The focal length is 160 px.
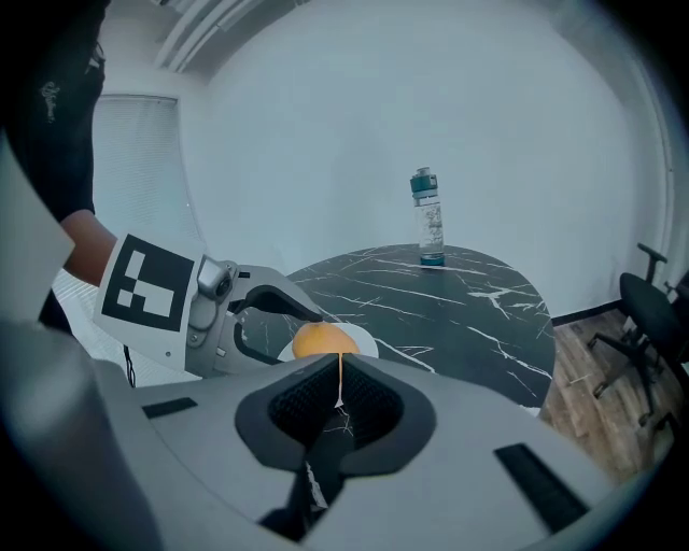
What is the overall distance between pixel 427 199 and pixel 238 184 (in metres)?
1.174

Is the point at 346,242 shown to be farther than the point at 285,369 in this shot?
Yes

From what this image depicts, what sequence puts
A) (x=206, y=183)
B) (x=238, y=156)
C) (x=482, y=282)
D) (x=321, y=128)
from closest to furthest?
1. (x=482, y=282)
2. (x=321, y=128)
3. (x=238, y=156)
4. (x=206, y=183)

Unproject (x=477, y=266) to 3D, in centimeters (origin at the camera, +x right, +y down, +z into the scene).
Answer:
(34.5, -1.8, 35.2)

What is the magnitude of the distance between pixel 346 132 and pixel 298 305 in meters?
0.880

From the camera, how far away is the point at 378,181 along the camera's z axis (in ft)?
2.366

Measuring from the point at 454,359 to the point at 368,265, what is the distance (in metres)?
0.423

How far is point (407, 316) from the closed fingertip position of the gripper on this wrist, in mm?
201

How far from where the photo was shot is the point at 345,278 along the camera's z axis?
1.655 feet

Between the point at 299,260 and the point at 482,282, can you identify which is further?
the point at 299,260

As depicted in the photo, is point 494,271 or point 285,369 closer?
point 285,369

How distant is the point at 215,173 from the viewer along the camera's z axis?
3.008ft

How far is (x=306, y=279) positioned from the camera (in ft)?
1.947

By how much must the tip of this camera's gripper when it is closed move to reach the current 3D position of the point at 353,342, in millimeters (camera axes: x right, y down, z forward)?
(18, 30, 79)

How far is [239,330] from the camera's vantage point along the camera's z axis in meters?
0.127

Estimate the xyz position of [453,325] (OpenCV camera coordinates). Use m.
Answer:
(0.168, 0.080, 0.216)

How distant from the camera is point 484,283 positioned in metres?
0.279

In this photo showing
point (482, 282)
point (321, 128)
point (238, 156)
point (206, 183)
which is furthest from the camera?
point (206, 183)

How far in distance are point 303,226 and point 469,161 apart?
0.932m

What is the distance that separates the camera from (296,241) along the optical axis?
0.984m

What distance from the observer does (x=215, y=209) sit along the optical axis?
1011 millimetres

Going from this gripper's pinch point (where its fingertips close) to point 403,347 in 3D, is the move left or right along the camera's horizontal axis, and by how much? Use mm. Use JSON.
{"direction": "right", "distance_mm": 90}

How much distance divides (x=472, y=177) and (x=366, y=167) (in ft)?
1.653

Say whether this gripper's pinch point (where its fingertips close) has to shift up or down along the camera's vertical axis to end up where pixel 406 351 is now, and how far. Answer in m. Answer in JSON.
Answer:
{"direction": "down", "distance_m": 0.054}

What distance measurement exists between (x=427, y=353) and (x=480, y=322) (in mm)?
104

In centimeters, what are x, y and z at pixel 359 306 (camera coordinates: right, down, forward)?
(3.1, 7.0, 33.9)

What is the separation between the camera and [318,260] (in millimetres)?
1000
